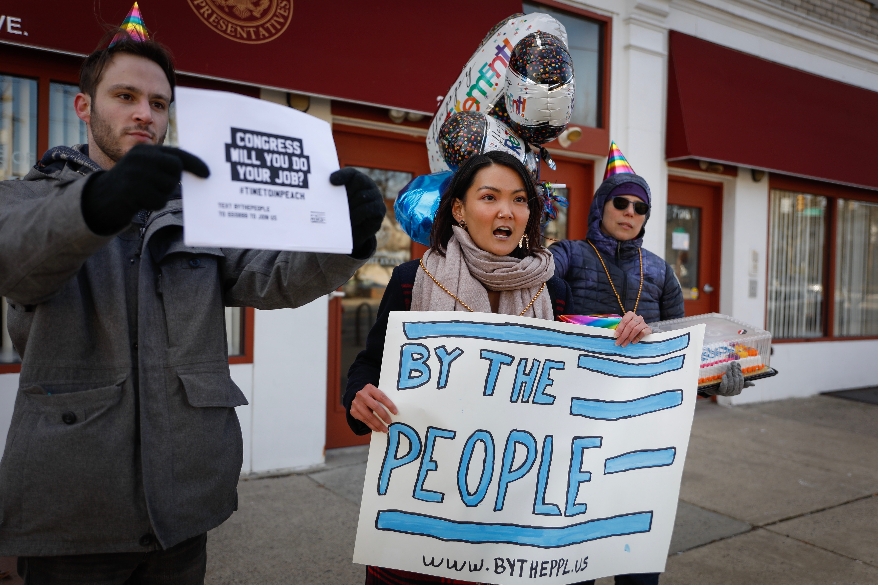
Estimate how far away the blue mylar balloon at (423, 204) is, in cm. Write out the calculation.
Endpoints: (446, 170), (421, 244)
Physical size ~ 30.2 cm
Size in pixels = sqrt((446 - 421)**2 + (244 - 170)**2) = 78 px
Focal length ~ 610 px
Depth = focal length * physical size / size in pixels = 610 * 30.2 / 78 = 236.2 cm
